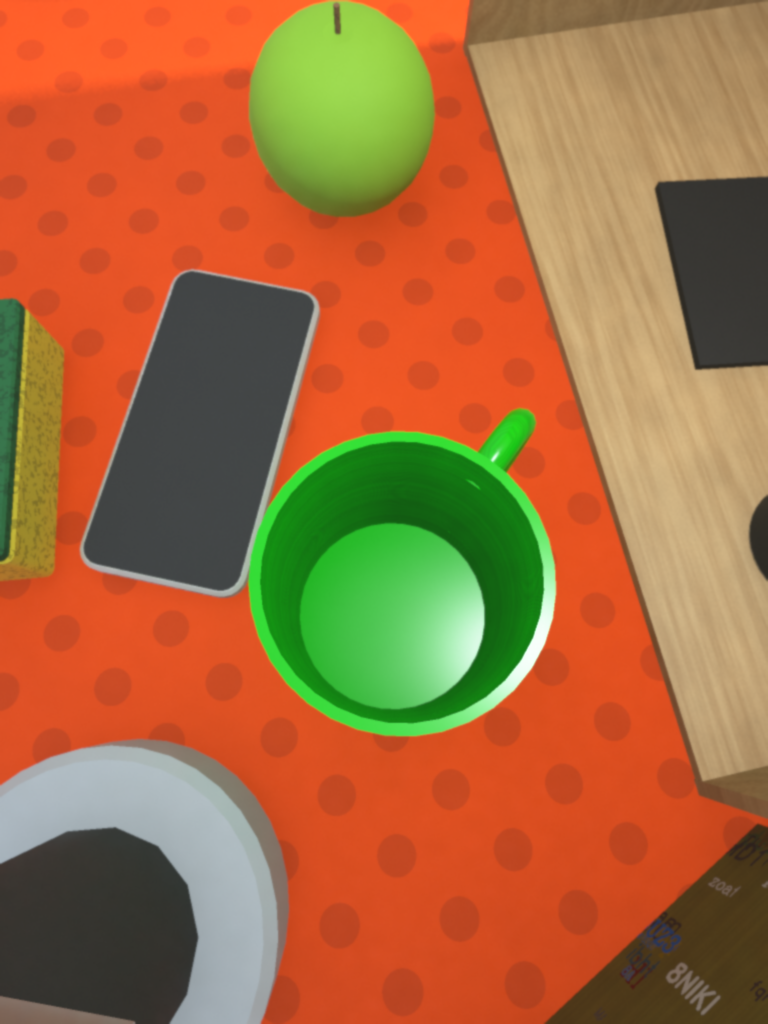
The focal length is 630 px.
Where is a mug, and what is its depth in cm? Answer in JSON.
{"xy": [405, 579], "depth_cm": 25.9}
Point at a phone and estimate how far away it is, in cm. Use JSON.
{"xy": [203, 435], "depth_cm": 27.0}
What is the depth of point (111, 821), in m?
0.20
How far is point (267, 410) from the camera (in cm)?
27.3
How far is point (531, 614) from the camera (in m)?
0.17
